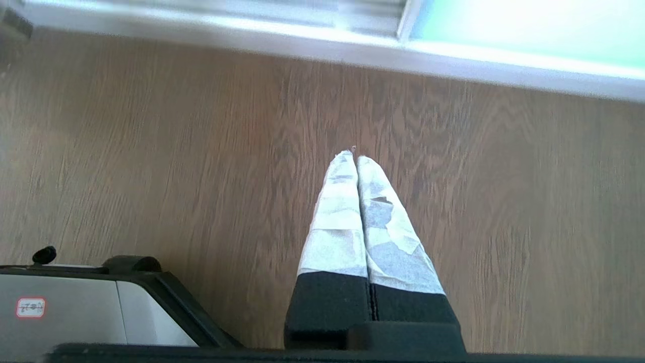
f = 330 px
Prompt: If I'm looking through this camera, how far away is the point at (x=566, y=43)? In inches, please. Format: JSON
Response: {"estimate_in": 20.9}

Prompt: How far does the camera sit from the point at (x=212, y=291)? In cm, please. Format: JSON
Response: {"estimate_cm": 60.1}

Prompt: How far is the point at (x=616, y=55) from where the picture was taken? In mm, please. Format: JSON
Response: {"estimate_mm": 544}

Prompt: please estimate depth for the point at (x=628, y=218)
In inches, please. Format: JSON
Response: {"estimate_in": 24.7}

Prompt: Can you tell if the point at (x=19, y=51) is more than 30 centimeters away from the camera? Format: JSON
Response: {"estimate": true}

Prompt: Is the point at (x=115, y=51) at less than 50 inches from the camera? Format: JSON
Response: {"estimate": true}

